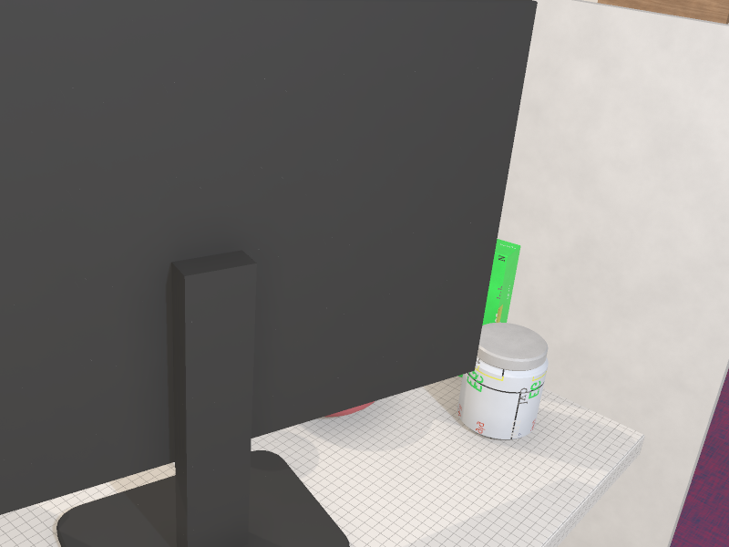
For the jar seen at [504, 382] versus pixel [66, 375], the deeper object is the jar seen at [504, 382].
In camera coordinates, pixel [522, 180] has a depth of 125.1 cm.
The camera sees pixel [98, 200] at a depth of 52.9 cm.
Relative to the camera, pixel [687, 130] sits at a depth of 107.1 cm.
